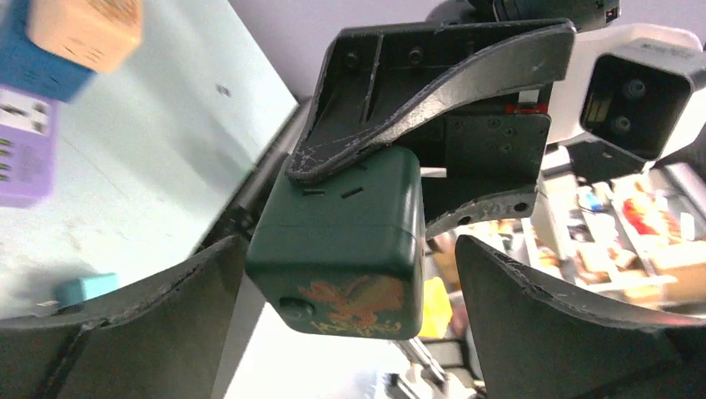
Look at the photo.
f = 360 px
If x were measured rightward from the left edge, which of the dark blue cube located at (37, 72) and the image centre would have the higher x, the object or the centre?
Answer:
the centre
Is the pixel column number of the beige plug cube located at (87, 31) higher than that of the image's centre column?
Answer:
no
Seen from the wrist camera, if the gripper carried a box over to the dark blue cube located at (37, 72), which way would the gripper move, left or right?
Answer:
left
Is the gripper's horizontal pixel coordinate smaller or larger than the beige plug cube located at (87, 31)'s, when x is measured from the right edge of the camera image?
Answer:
smaller
